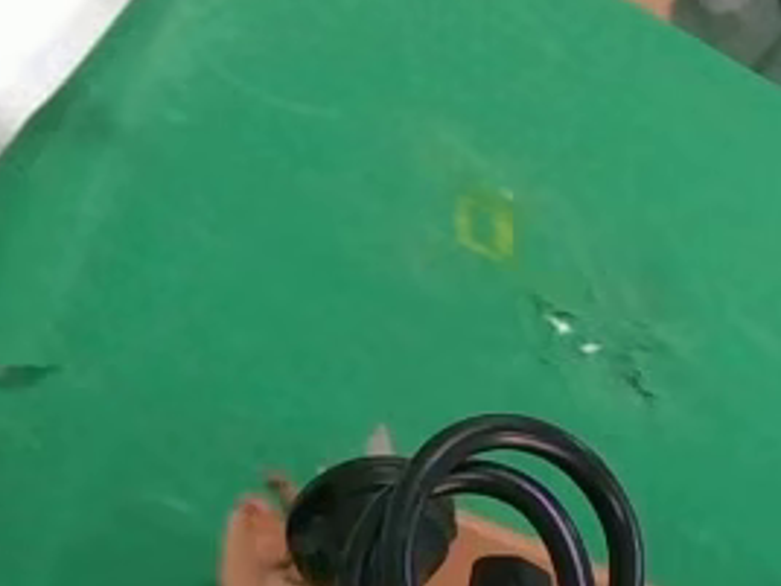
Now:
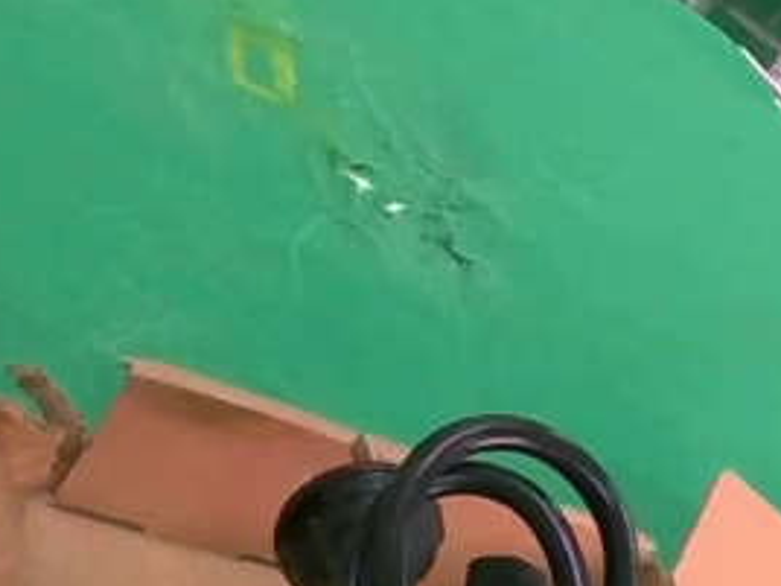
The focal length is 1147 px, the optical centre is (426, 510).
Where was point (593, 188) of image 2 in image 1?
[780, 330]
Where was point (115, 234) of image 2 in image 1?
[351, 369]
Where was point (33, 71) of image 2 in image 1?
[299, 240]
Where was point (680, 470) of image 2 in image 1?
out of view
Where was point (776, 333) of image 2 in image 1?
out of view
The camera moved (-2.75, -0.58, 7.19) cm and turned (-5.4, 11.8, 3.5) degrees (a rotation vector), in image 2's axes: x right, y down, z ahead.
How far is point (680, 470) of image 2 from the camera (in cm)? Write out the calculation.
Match in image 1: out of view, so can't triangulate
Depth ≈ 48.7 cm
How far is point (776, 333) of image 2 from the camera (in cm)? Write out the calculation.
Match in image 1: out of view, so can't triangulate
Depth ≈ 61.2 cm
